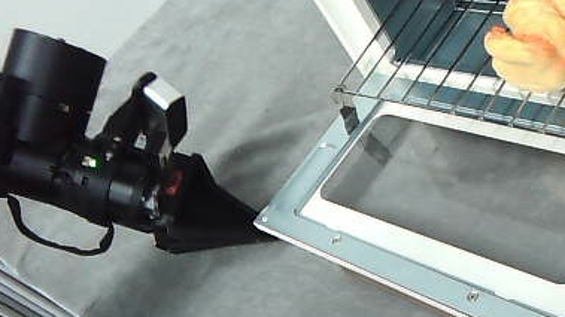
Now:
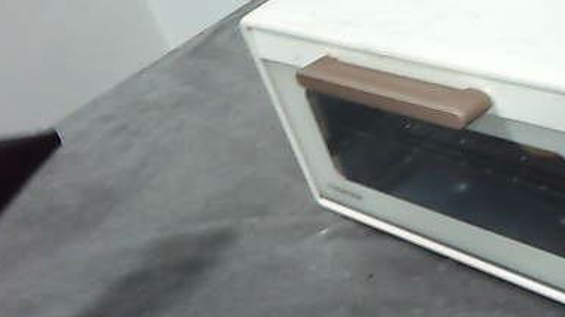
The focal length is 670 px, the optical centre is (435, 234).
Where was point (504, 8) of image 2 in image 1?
out of view
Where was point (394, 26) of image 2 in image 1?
out of view
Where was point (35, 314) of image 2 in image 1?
[131, 240]
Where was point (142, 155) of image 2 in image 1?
[196, 72]
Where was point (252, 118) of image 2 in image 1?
[294, 13]
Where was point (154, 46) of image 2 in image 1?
out of view
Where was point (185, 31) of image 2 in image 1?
out of view
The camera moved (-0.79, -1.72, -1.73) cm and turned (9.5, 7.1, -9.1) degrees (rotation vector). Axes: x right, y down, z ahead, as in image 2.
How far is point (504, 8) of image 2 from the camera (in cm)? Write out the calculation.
Match in image 1: out of view, so can't triangulate
Depth ≈ 41.1 cm
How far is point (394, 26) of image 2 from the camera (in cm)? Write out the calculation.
Match in image 1: out of view, so can't triangulate
Depth ≈ 42.3 cm
